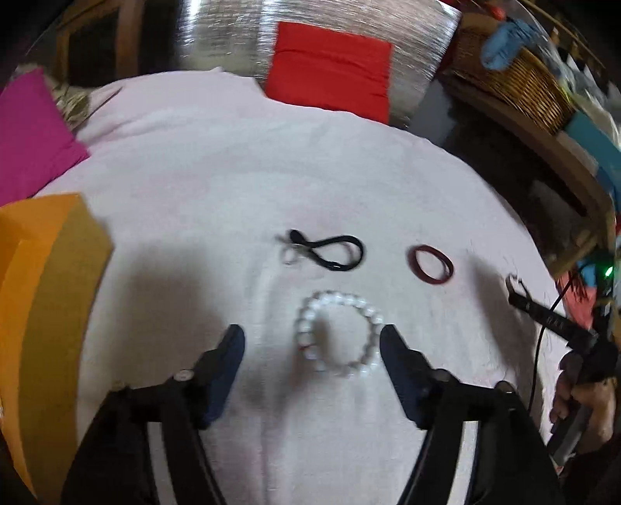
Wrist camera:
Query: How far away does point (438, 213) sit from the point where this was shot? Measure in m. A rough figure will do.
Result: 0.30 meters
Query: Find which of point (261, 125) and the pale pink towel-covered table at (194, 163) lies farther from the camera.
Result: point (261, 125)
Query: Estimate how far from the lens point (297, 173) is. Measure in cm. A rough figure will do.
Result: 27 centimeters
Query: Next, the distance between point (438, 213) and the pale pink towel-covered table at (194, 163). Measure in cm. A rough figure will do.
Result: 33 centimeters
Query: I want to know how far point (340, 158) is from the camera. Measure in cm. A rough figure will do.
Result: 32 centimeters
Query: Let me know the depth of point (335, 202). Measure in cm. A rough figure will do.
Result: 25 centimeters
